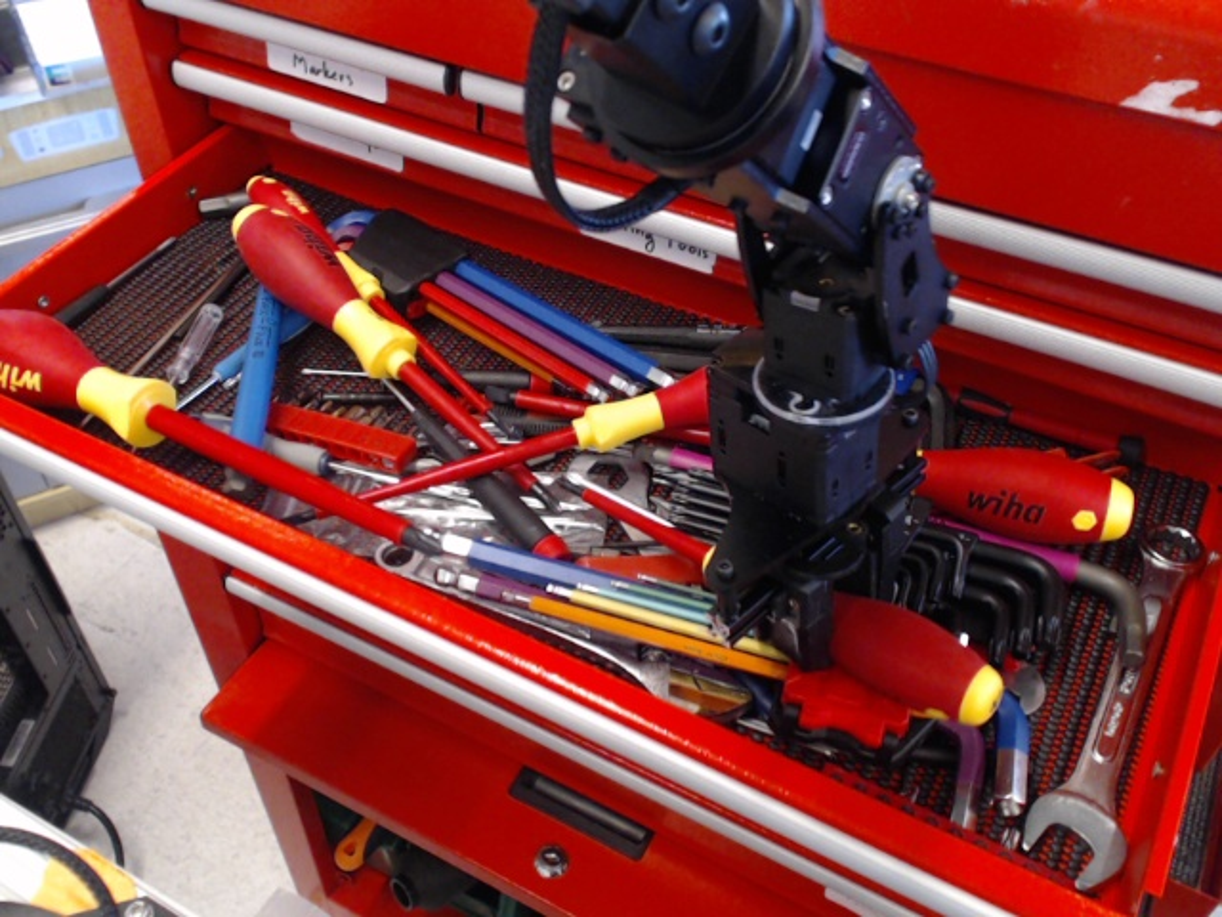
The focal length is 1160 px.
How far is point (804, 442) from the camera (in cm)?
33.3
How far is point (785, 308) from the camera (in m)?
0.312
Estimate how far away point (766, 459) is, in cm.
35.2
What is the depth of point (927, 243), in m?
0.296
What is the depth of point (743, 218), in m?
0.303
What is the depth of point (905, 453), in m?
0.372
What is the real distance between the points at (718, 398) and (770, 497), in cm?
3.6
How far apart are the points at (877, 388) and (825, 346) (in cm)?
2.6
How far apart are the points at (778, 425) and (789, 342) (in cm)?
2.9
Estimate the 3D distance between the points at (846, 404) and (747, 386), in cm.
3.3
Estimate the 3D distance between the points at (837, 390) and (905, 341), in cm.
2.3
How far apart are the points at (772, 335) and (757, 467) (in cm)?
5.2
